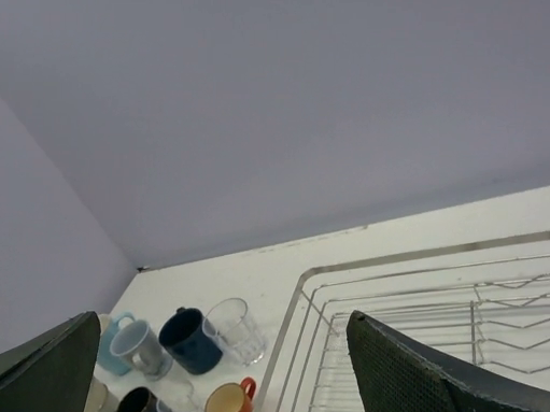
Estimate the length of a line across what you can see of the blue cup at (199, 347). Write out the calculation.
Physical span ~ 11.6 cm
Edge pixels: (171, 318), (216, 364)
Apparent span = sqrt((216 - 171)**2 + (364 - 318)**2) = 64 px
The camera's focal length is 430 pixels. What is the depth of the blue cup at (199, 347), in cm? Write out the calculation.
Depth = focal length * physical span / apparent span = 430 * 11.6 / 64 = 77.9 cm
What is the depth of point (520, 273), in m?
0.564
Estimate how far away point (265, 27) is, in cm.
67.7
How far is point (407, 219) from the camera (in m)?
0.770
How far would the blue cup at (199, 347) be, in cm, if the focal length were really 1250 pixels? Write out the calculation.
Depth = focal length * physical span / apparent span = 1250 * 11.6 / 64 = 226.6 cm
